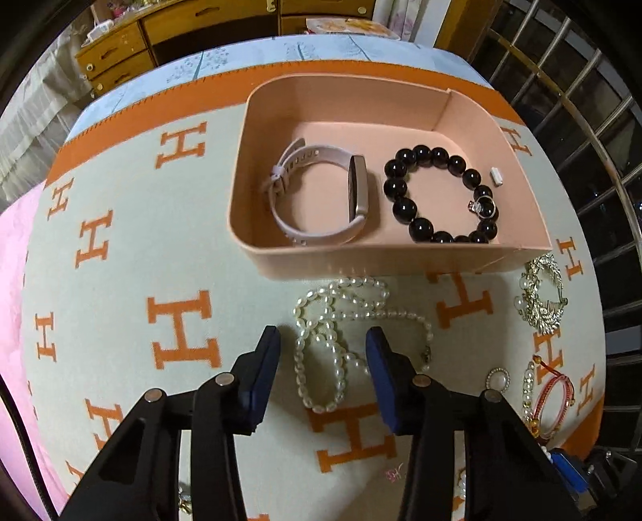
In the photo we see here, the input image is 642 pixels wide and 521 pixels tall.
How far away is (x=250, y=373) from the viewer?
0.255 feet

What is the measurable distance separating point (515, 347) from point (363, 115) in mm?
207

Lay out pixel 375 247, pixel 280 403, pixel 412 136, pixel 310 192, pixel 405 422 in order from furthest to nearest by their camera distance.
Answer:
pixel 412 136
pixel 310 192
pixel 280 403
pixel 375 247
pixel 405 422

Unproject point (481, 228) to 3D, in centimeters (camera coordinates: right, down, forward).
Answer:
(11.0, -2.9, 13.9)

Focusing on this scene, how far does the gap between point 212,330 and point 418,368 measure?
11.7 centimetres

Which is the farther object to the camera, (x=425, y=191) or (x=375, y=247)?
(x=425, y=191)

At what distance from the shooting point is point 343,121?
6.54 inches

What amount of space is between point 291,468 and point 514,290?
189 mm

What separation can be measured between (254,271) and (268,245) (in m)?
0.017

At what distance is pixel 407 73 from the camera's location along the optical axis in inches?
8.01

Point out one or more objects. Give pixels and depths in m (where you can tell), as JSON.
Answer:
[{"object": "pink box", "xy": [361, 257], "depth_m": 0.103}, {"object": "tangled pearl necklace", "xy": [332, 328]}]

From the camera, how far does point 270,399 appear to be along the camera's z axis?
0.117m

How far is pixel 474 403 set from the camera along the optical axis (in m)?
0.063

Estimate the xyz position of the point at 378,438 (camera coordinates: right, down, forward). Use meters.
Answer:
(0.033, 0.094, 0.113)

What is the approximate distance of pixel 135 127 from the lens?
0.548 feet

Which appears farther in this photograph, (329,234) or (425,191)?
(425,191)

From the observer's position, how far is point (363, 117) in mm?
162

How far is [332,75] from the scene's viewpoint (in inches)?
4.94
